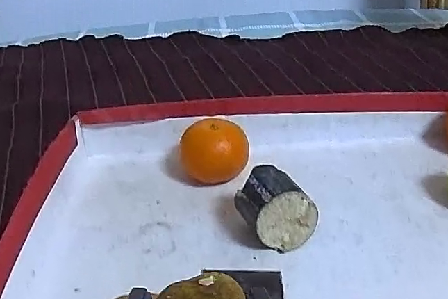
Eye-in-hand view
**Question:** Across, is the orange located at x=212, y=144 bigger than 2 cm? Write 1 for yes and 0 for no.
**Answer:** 1

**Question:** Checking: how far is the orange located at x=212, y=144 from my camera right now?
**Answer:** In camera coordinates, the orange located at x=212, y=144 has a depth of 11.8 in.

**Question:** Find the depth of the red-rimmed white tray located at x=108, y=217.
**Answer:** The depth of the red-rimmed white tray located at x=108, y=217 is 11.7 in.

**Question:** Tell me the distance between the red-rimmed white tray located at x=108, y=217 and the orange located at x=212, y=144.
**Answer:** The straight-line distance between the red-rimmed white tray located at x=108, y=217 and the orange located at x=212, y=144 is 2.9 in.

